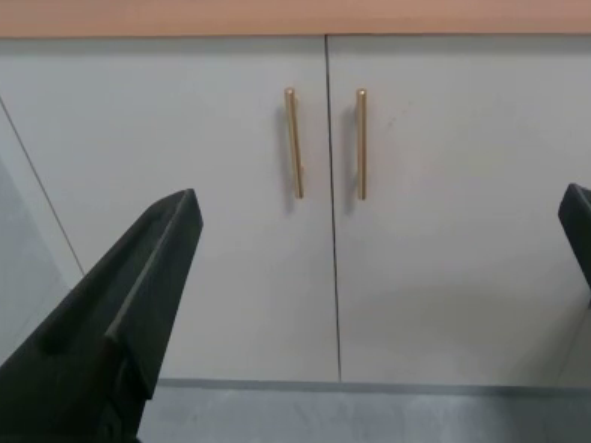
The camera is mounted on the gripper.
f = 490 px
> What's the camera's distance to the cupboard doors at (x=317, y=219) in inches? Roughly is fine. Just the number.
27
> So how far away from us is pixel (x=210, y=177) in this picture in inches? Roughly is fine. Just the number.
26
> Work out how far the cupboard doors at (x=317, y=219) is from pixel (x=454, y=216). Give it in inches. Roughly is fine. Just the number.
7
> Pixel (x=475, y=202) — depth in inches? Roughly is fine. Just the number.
25
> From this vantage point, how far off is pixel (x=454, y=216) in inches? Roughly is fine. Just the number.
26
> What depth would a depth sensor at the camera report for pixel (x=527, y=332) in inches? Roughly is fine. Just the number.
31
